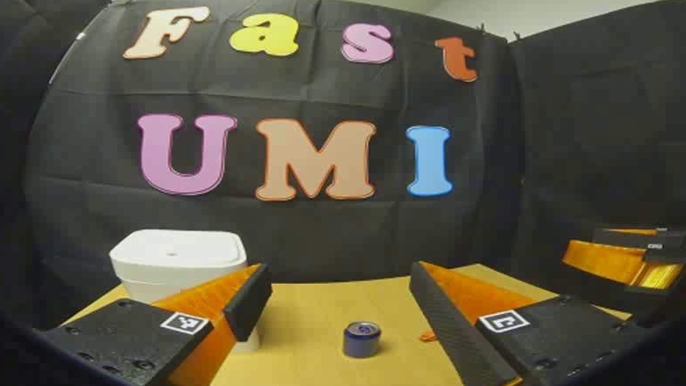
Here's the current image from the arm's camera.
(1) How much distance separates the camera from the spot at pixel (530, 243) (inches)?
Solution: I'd estimate 34.1 in.
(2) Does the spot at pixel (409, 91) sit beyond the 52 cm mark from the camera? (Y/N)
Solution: Y.
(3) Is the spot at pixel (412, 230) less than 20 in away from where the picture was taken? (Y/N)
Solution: N.
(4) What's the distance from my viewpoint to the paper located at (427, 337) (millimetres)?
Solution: The paper located at (427, 337) sits about 520 mm away.
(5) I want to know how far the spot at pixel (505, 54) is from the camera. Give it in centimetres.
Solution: 88.8 cm, roughly.
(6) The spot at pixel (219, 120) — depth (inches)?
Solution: I'd estimate 28.8 in.
